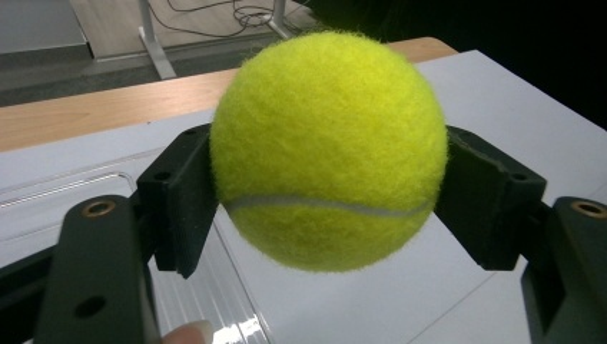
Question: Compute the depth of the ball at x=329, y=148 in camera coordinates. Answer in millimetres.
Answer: 73 millimetres

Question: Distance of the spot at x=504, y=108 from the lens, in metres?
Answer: 0.472 metres

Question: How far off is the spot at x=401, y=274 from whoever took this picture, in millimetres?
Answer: 254 millimetres

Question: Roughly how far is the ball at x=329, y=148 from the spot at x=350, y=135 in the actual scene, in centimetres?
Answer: 0.6 centimetres

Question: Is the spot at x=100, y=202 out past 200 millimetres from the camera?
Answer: no

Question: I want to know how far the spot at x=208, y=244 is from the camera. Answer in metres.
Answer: 0.243 metres

